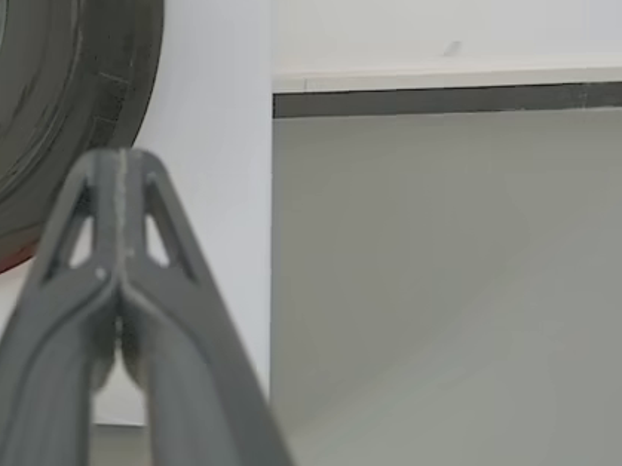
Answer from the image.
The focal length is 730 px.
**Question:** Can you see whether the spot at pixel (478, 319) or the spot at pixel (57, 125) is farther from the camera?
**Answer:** the spot at pixel (478, 319)

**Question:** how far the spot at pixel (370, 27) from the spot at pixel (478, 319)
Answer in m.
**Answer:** 0.451 m

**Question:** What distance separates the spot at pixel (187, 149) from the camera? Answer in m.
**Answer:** 0.491 m

